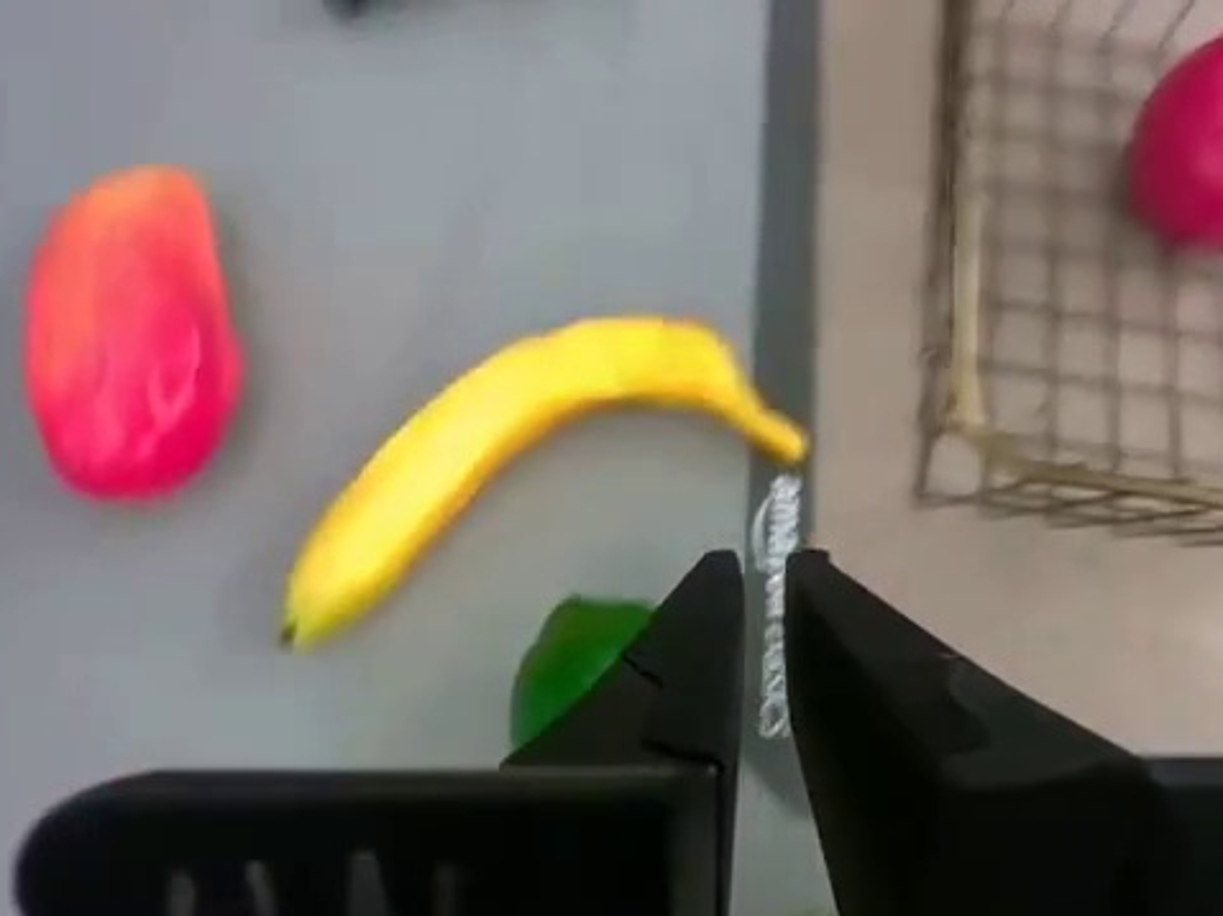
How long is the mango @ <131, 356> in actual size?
about 109 millimetres
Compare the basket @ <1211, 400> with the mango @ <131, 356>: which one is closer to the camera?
the mango
